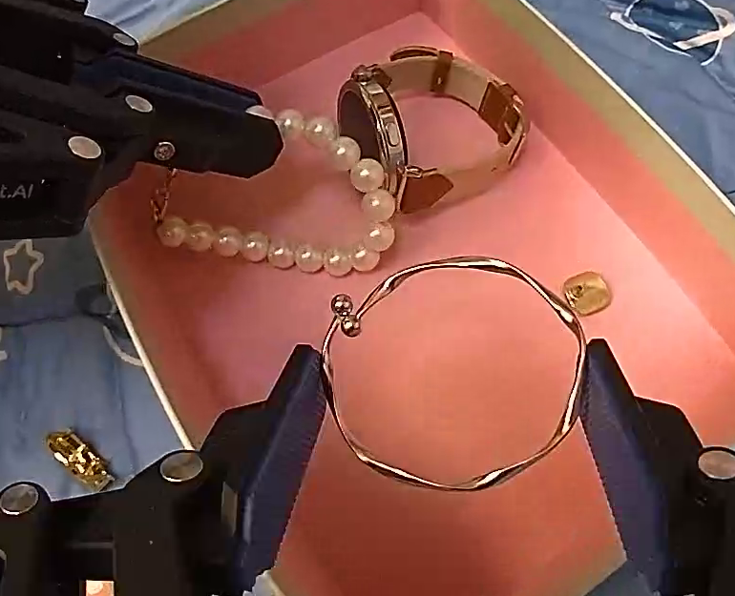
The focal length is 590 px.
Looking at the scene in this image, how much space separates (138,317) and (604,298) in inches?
5.45

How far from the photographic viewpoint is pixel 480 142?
0.656 ft

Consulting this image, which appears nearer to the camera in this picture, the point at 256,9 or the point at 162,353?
the point at 162,353

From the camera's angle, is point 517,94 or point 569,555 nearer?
point 569,555

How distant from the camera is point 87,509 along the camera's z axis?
8.2cm

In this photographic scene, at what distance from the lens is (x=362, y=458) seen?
16.7 cm

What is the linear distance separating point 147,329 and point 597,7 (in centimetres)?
21.6

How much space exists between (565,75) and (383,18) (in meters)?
0.087

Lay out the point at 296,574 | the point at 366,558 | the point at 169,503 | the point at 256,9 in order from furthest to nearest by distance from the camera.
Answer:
1. the point at 256,9
2. the point at 366,558
3. the point at 296,574
4. the point at 169,503

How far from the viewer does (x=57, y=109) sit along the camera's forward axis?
99 mm

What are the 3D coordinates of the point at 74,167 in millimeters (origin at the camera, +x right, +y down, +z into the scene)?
(-54, -21, 95)

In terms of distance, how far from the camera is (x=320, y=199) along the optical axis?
7.70 inches

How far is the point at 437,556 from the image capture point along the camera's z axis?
0.521 ft

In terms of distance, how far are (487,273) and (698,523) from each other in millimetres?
124

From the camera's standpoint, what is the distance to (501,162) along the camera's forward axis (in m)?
0.183

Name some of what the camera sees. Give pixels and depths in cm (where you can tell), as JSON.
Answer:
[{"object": "thin metal bangle", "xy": [460, 377]}, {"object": "small gold stud", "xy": [586, 293], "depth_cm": 17.8}]

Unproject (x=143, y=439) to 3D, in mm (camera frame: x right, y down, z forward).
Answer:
(-72, 47, 175)

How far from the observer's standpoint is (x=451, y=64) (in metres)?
0.192
